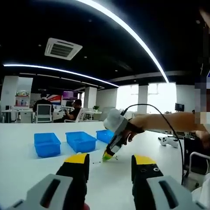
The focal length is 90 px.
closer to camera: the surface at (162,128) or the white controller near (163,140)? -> The surface at (162,128).
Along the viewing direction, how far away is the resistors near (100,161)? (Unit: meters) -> About 0.313 meters.
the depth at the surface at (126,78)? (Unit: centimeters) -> About 450.7 centimeters.
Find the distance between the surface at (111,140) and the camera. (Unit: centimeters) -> About 34.5 centimeters.
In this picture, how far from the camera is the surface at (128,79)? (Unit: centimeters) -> About 444.8 centimeters.
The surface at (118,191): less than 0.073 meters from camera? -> No.
